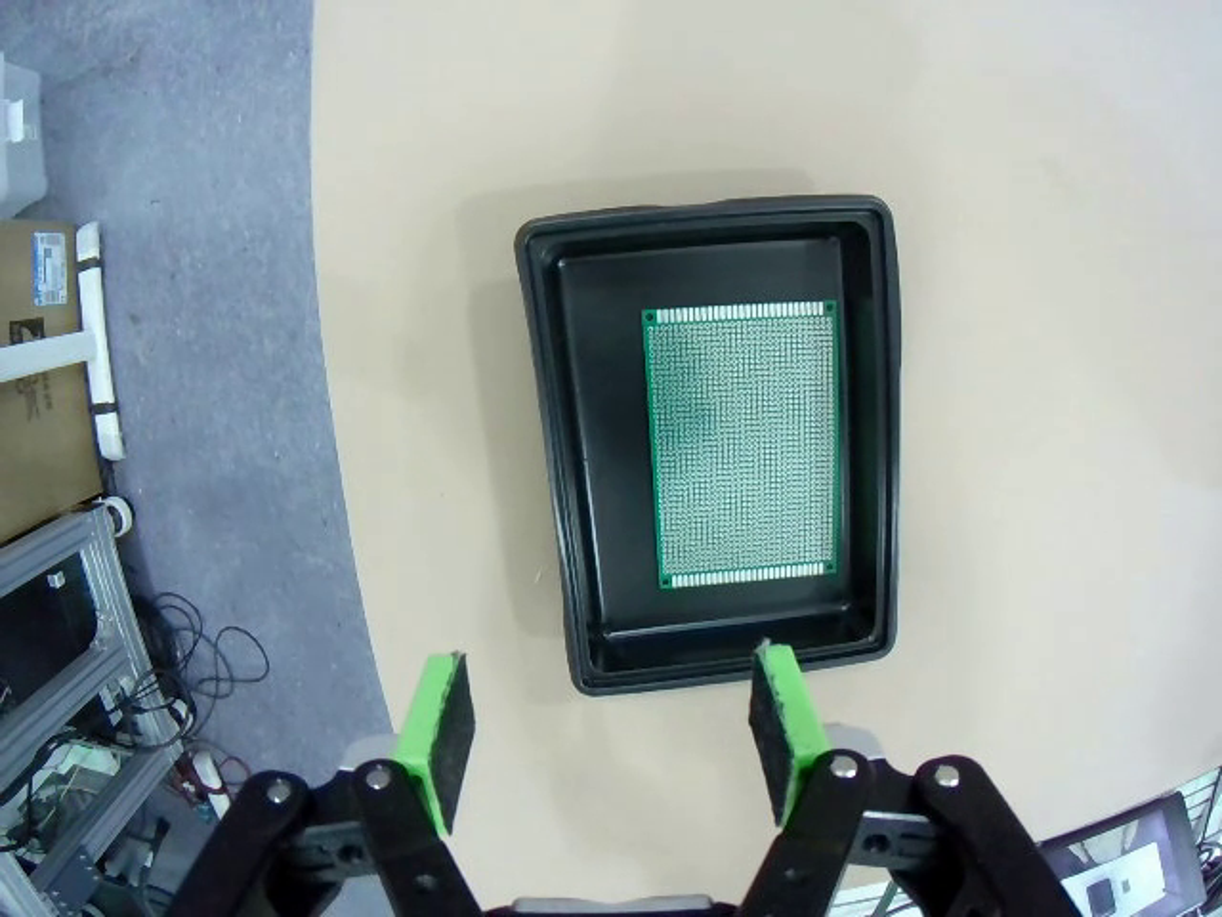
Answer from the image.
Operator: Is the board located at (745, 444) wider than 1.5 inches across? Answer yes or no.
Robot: Yes
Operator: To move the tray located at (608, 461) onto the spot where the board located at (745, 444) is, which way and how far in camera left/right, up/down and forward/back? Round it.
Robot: 2 inches right, 0 inches up, 0 inches back
